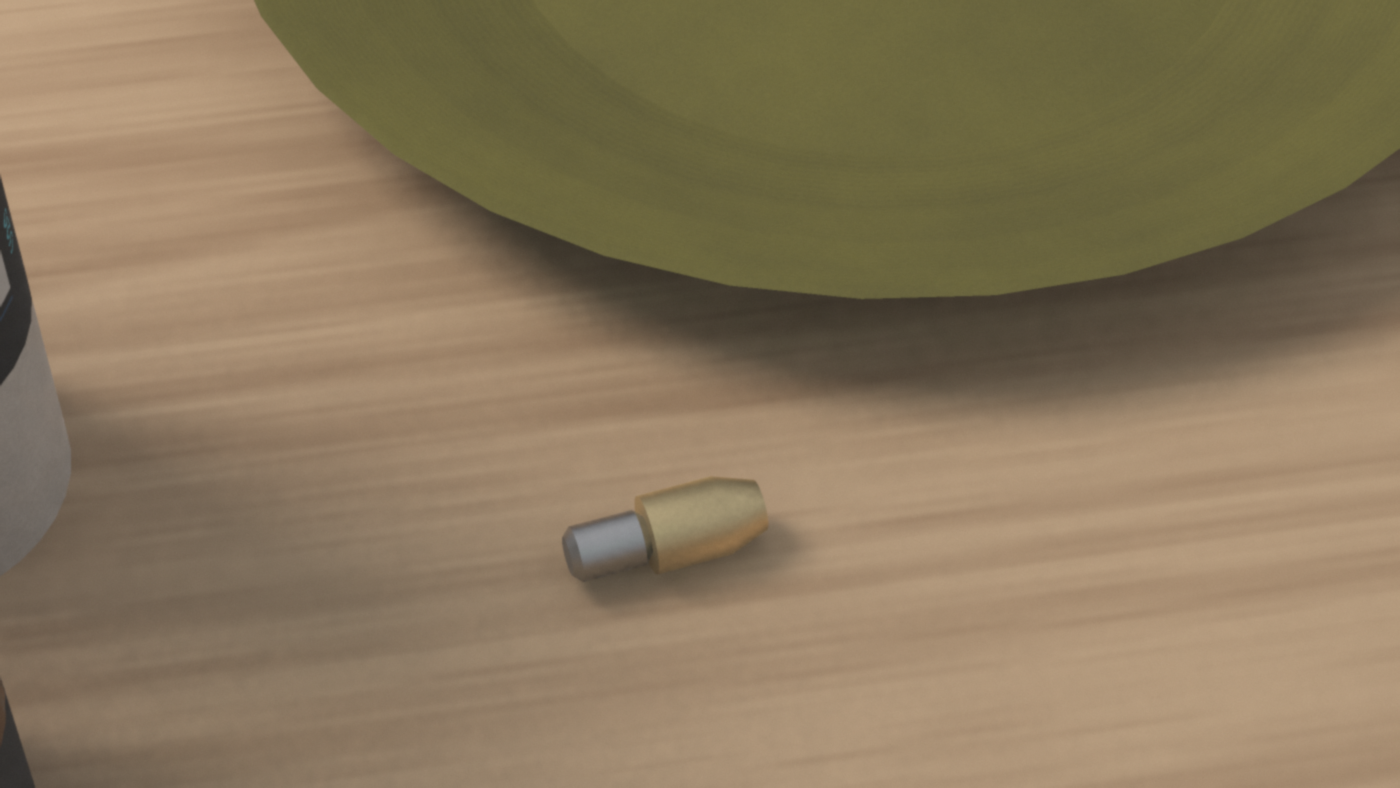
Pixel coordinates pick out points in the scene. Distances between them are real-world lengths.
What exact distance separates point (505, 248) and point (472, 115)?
2.6 centimetres

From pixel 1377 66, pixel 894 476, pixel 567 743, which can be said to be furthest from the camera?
pixel 1377 66

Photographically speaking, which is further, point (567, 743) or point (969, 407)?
point (969, 407)

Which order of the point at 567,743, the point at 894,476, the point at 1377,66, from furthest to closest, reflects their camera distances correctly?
the point at 1377,66, the point at 894,476, the point at 567,743

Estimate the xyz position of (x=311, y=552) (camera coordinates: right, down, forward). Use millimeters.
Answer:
(-67, 27, 529)

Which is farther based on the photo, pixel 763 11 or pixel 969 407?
pixel 763 11

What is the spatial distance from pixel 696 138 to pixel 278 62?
88 millimetres

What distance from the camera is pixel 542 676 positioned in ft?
1.679

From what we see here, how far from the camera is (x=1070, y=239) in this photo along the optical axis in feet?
1.799

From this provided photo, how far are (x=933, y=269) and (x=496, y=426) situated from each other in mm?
82

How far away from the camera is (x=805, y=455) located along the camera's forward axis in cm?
54.2

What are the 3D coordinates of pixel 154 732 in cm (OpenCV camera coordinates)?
(-8.9, 5.6, 50.5)

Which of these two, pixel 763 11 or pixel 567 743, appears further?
pixel 763 11

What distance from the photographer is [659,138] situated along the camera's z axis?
1.916ft

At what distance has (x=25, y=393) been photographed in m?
0.511

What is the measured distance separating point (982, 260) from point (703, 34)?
3.67 inches

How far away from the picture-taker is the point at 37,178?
0.589m

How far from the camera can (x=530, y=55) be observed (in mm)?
600

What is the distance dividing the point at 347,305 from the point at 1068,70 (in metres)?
0.148

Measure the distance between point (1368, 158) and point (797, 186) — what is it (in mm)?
104

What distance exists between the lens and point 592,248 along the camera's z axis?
0.541 meters

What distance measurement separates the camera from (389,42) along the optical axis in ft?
1.928

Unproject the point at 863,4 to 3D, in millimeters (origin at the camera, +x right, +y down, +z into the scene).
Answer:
(32, -77, 612)
